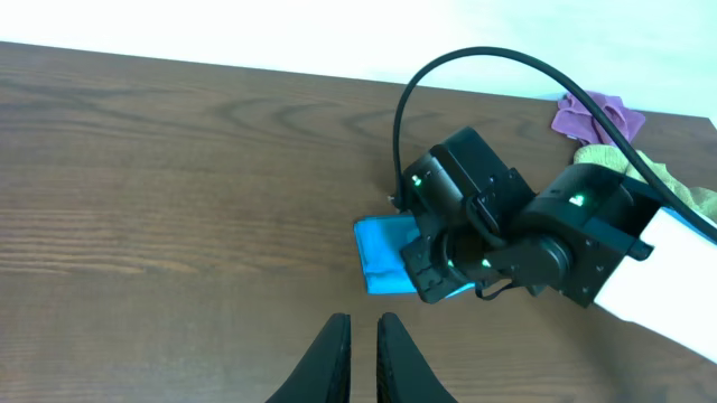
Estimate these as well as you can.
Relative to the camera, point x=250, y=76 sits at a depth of 0.602 m.
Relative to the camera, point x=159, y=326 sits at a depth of 0.407 m.
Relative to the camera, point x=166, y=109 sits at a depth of 0.539 m.
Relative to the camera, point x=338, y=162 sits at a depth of 0.563 m.
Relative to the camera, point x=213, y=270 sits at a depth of 0.449 m.
